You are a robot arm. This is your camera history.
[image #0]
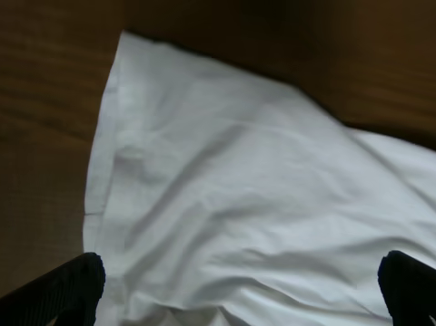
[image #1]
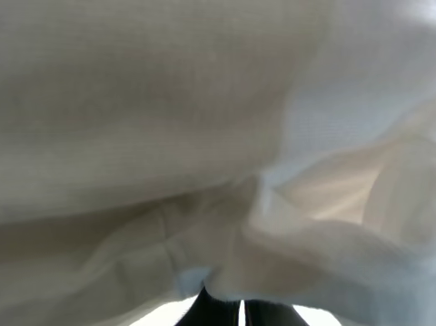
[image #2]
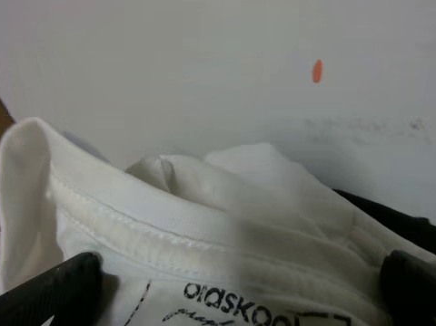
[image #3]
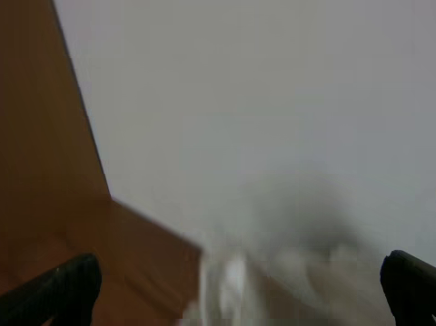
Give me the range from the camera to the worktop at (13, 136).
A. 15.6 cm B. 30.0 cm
B.
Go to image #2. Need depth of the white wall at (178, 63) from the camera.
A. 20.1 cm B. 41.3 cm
A.
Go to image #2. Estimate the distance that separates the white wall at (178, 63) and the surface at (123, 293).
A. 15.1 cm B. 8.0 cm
A.
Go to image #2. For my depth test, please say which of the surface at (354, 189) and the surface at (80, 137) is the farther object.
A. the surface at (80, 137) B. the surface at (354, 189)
A.
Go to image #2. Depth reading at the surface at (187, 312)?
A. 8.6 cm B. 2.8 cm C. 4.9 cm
A.
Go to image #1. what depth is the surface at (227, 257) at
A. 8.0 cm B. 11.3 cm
A.
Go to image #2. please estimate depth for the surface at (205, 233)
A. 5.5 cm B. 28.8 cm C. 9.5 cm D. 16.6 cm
C.
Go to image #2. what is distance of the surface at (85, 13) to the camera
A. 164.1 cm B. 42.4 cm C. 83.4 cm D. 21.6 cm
D.
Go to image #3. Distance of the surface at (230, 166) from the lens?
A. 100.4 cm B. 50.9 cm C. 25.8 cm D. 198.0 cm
C.
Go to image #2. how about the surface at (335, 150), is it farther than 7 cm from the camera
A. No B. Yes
B.
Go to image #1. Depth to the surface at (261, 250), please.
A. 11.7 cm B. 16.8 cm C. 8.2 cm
C.
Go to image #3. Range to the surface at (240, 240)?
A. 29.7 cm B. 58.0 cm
A.
